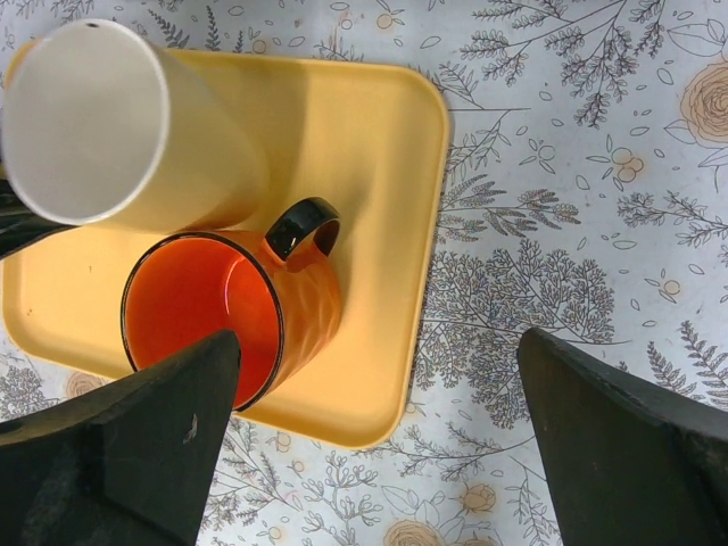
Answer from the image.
[request] For this image, determine the depth of the cup near (122, 126).
a. 11cm b. 23cm
[reply] b
[request] For this image, determine the depth of the spot at (271, 64).
a. 70cm b. 45cm c. 29cm
[reply] c
[request] What's the as-the-crow-flies distance from the cup near (122, 126) to the spot at (709, 113)?
a. 46cm b. 28cm
[reply] b
[request] Along the viewing direction, how far away is the spot at (709, 113)?
a. 16cm b. 34cm c. 51cm d. 23cm
[reply] d
[request] depth of the spot at (25, 448)
a. 3cm b. 1cm c. 6cm d. 2cm
[reply] c
[request] nearer the camera? the spot at (607, 106) or the spot at (405, 361)
a. the spot at (607, 106) b. the spot at (405, 361)
[reply] a
[request] What is the true 3D distance from the spot at (148, 461) to the spot at (271, 64)?
a. 26cm b. 14cm c. 8cm
[reply] a
